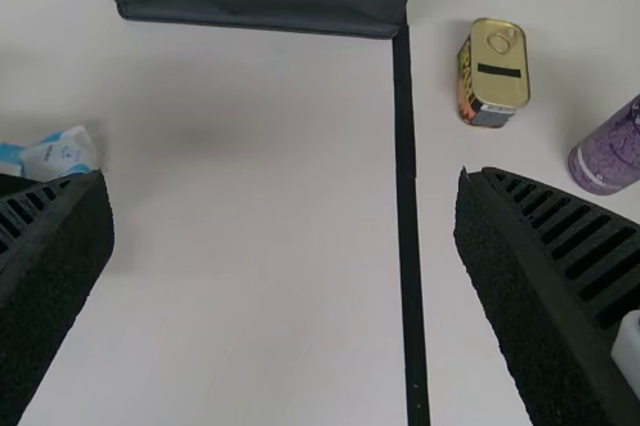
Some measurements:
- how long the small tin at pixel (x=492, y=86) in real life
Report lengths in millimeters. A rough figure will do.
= 108
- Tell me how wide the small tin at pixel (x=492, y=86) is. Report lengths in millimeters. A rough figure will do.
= 63
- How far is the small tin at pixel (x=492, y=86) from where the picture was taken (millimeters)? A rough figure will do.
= 473
